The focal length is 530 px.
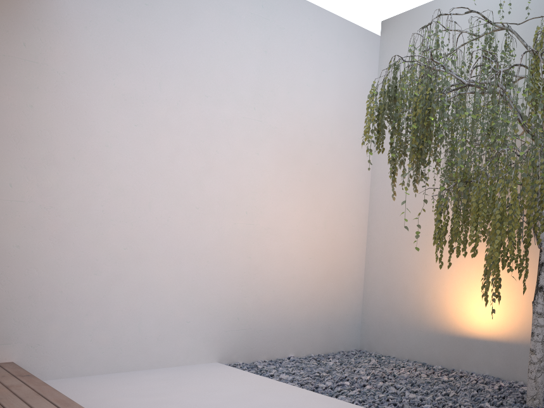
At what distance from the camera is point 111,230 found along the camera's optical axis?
13.8ft

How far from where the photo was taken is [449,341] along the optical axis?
4.29 m

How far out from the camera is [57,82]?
161 inches

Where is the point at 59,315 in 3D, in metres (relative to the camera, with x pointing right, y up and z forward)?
(-1.30, -0.74, 4.01)

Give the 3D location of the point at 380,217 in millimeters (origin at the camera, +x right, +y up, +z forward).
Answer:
(1040, -124, 5244)

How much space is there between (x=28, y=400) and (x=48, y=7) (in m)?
2.50

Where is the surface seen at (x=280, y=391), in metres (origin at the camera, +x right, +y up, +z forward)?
(0.06, -1.19, 3.46)

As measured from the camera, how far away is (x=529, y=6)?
404 centimetres

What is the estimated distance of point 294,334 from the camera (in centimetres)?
489

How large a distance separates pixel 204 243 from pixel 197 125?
2.99 ft

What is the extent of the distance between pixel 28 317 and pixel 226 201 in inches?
59.3

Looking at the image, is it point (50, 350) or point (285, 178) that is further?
point (285, 178)

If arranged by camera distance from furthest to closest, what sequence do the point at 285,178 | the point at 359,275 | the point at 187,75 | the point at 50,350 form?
the point at 359,275 → the point at 285,178 → the point at 187,75 → the point at 50,350

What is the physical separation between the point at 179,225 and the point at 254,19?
1.82m

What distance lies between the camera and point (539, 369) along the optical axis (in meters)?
2.95

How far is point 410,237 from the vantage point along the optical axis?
15.9 feet

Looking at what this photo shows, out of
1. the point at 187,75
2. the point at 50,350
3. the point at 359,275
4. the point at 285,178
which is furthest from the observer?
the point at 359,275

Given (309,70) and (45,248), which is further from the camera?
(309,70)

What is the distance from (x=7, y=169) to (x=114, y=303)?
41.5 inches

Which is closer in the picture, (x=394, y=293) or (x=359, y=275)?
(x=394, y=293)

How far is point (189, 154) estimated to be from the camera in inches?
177

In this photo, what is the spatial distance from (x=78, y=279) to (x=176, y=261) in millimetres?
638

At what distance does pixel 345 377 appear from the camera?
398 cm
